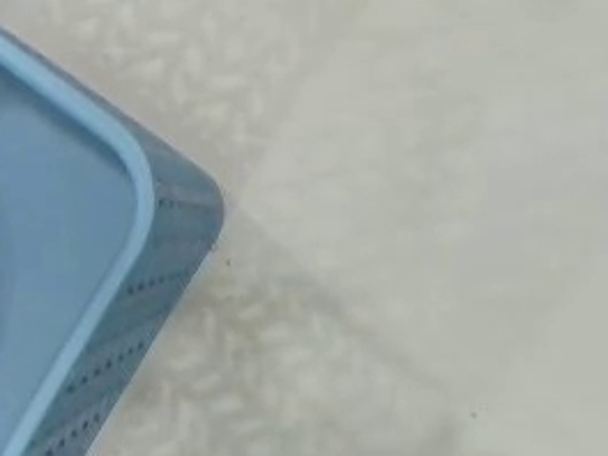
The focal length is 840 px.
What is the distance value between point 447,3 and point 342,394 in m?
0.159

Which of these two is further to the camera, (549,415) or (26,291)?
(26,291)

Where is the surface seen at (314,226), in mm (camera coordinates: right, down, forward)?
(4, -1, 322)

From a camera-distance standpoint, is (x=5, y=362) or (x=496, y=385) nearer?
(x=496, y=385)

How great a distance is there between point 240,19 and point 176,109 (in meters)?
0.043

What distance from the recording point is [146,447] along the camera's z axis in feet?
1.095

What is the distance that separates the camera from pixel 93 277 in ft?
1.082

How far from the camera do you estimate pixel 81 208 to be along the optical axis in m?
0.330

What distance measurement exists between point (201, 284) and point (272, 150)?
0.195ft

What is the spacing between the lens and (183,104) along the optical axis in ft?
1.075

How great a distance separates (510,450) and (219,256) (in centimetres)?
13.8

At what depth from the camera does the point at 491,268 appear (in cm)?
31.4

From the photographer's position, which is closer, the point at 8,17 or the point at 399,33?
the point at 399,33

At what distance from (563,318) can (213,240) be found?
0.139 meters

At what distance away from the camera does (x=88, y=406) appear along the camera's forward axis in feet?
0.893

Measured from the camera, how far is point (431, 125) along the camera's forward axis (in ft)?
1.035

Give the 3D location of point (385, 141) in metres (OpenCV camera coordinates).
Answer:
(0.031, -0.033, 0.318)

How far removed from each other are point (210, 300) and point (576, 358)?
146 millimetres

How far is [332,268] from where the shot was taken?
1.056 ft

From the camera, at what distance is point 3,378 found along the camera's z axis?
0.336 metres

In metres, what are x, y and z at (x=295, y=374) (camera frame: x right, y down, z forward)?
(-0.004, 0.057, 0.325)
